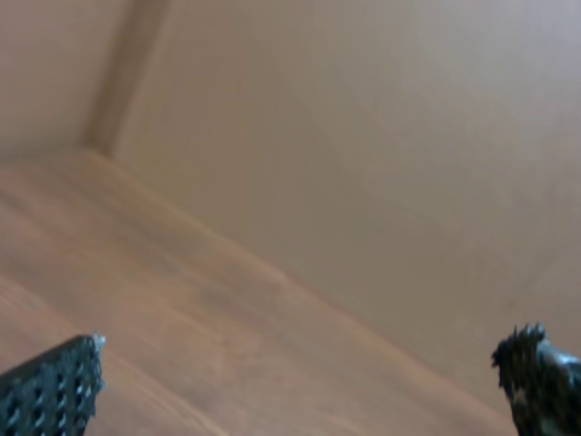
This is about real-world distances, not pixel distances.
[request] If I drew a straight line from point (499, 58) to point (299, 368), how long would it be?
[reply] 22.5 inches
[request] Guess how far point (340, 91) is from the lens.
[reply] 26.8 inches
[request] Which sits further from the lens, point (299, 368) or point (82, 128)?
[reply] point (82, 128)
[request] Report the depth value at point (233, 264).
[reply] 28.7 inches
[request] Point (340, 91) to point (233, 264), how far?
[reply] 14.3 inches
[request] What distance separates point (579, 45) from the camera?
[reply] 23.0 inches
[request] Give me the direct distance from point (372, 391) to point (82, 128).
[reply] 29.3 inches
